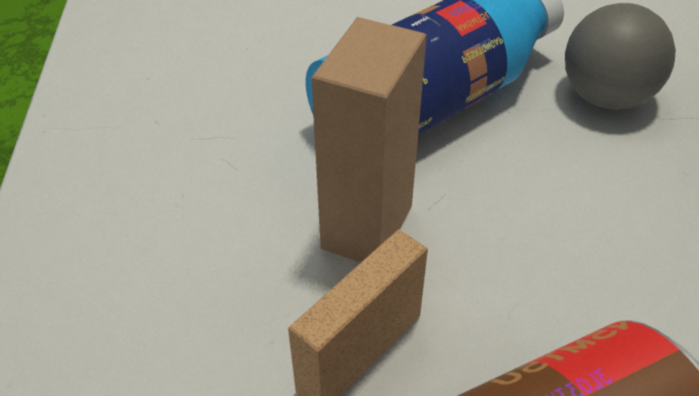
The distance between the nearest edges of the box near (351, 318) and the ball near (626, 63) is 15.9 cm.
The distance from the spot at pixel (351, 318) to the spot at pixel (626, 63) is 21.0 cm.
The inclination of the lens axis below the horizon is 48 degrees.
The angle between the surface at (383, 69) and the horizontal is 0 degrees.
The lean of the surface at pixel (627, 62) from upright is 29 degrees.
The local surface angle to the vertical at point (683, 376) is 84 degrees.
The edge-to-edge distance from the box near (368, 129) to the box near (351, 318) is 1.7 cm.
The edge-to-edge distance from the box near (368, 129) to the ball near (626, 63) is 11.4 cm.
